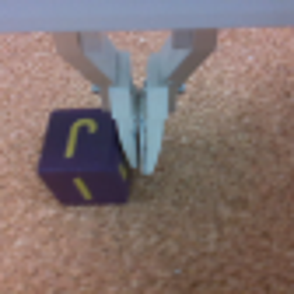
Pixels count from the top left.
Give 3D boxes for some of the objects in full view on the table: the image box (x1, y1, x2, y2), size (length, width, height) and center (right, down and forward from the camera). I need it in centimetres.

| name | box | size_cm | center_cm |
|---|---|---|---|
| purple cube | [38, 108, 130, 206] | [3.4, 3.1, 4.3] | [-2.6, 0.7, 17.3] |

